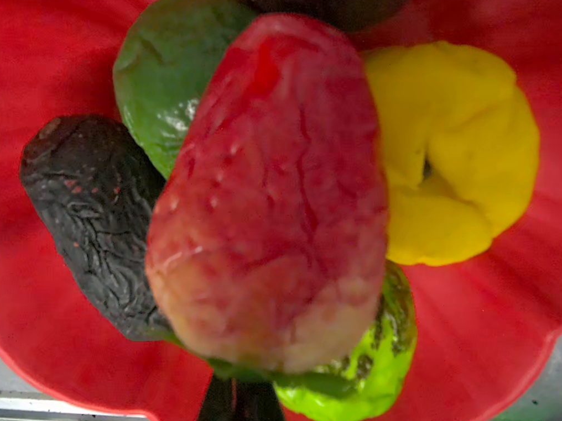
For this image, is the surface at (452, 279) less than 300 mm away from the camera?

yep

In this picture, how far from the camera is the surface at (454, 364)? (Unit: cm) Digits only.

17.3

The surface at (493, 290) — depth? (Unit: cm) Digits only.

16.7

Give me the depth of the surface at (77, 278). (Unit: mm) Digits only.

117

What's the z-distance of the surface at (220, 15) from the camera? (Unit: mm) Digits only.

96

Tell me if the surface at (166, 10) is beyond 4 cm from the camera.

yep

